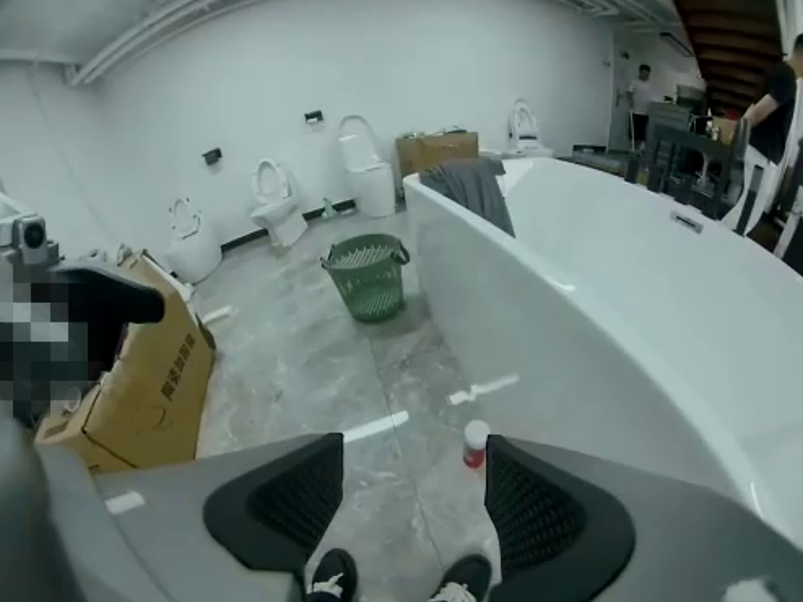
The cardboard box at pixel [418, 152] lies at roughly 194 centimetres from the camera.
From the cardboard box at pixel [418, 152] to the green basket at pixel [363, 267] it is 164 centimetres.
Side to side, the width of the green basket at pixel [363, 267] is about 33 centimetres.
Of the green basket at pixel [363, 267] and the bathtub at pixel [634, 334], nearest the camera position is the bathtub.
